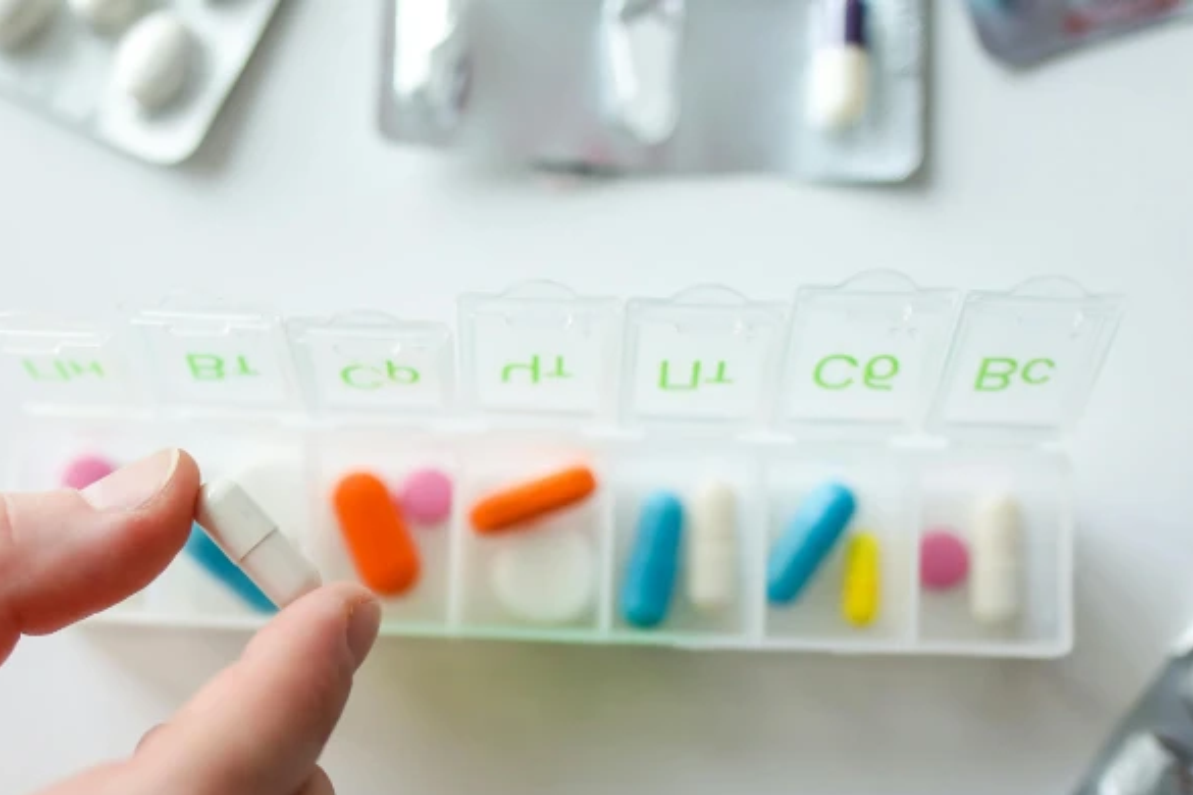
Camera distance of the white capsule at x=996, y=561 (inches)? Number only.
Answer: 10.5
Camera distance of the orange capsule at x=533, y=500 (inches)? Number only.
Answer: 10.5
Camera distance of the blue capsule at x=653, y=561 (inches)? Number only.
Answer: 10.5
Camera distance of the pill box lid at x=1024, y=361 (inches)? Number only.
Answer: 10.4
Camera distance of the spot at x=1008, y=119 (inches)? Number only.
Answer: 11.6
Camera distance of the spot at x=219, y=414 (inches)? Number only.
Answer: 10.9
